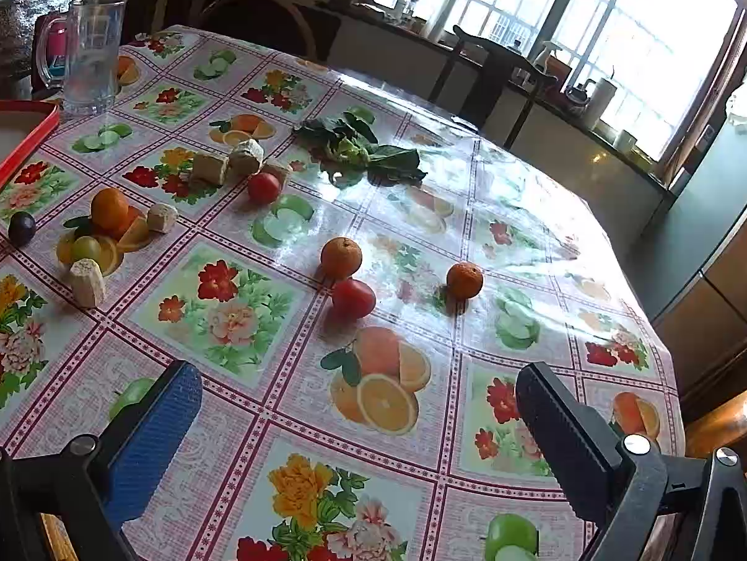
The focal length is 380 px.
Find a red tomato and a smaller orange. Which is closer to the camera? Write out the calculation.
Red tomato: pixel (355, 301), depth ≈ 28.7 cm
Smaller orange: pixel (465, 278), depth ≈ 35.0 cm
Compare the depths: 28.7 < 35.0
Answer: red tomato
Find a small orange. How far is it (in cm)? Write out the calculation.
Pixel: (341, 256)
Endpoints: (320, 264), (361, 250)
Size in pixels = √((361 - 320)² + (264 - 250)²) = 43 px
True size ≈ 3.6 cm
Depth = focal length × true size / size in pixels = 380 × 3.6 / 43 = 31.8 cm
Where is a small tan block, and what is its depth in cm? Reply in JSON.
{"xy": [87, 276], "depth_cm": 20.3}
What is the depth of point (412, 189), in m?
0.471
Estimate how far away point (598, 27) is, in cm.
125.4
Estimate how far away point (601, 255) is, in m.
0.507
